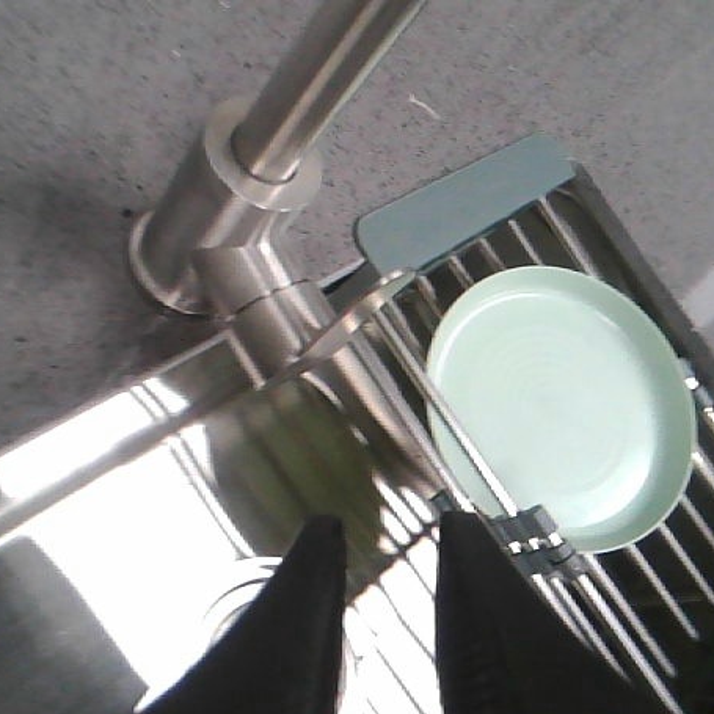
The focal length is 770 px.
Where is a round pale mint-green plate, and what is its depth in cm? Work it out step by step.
Pixel: (554, 372)
Opposite edges: (492, 277), (659, 523)
Size in pixels = √((659 − 492)² + (523 − 277)²) = 297 px
Real size ≈ 17.7 cm
Depth = focal length × real size / size in pixels = 770 × 17.7 / 297 = 45.9 cm
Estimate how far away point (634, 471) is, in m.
0.48
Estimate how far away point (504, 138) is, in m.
0.47
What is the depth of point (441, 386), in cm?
45.5
